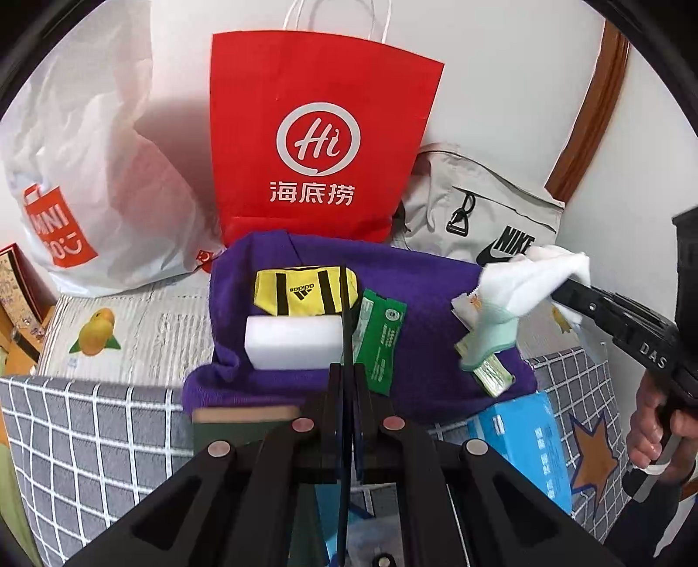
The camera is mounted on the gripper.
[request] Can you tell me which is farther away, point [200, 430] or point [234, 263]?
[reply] point [234, 263]
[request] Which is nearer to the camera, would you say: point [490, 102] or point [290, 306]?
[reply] point [290, 306]
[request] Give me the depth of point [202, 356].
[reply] 23.8 centimetres
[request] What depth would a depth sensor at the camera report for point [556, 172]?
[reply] 44.8 centimetres
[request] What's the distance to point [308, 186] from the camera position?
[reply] 27.8 centimetres
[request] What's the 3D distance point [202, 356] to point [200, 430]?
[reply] 10.8 centimetres
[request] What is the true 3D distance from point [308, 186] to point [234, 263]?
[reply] 11.7 centimetres
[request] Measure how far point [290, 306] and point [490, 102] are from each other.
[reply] 47.8 centimetres
